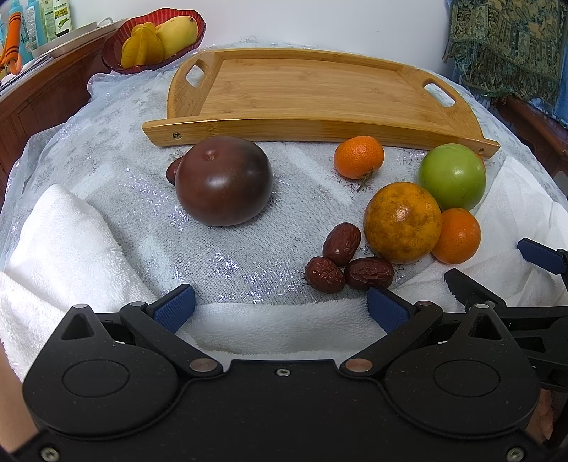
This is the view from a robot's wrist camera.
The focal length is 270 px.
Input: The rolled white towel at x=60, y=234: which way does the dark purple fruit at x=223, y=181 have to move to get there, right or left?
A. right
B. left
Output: B
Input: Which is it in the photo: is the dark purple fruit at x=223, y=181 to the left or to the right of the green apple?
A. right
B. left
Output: B
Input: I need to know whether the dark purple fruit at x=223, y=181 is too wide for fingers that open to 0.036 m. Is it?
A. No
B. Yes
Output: B
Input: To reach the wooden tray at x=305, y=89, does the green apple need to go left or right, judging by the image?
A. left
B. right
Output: A
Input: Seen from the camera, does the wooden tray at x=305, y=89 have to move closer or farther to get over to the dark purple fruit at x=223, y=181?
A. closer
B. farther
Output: A
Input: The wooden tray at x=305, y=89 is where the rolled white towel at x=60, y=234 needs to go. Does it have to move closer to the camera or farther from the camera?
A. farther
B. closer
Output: A
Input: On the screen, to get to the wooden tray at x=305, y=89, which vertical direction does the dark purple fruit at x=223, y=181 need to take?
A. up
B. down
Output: A
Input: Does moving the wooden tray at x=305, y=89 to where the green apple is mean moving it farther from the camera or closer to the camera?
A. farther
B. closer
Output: B
